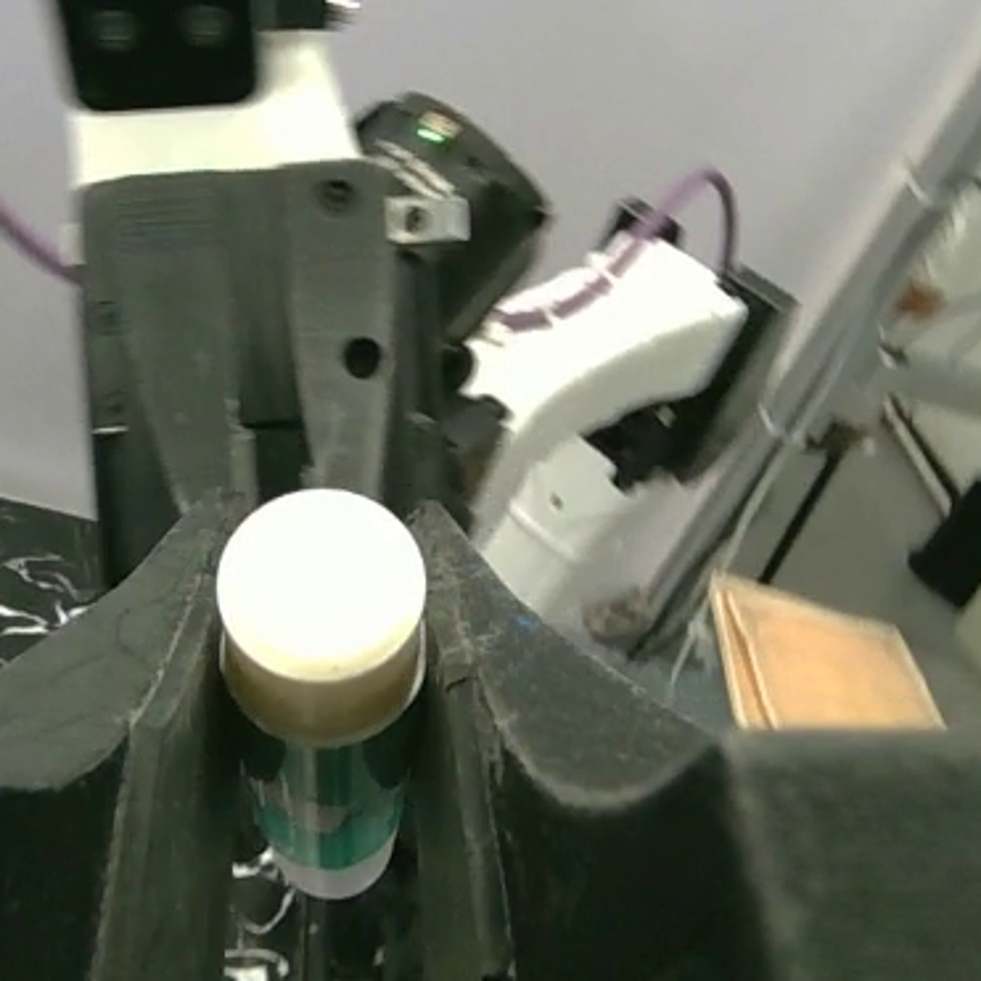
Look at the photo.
### So how far away from us is the green glue stick in this picture? Roughly is fine.
about 9 cm

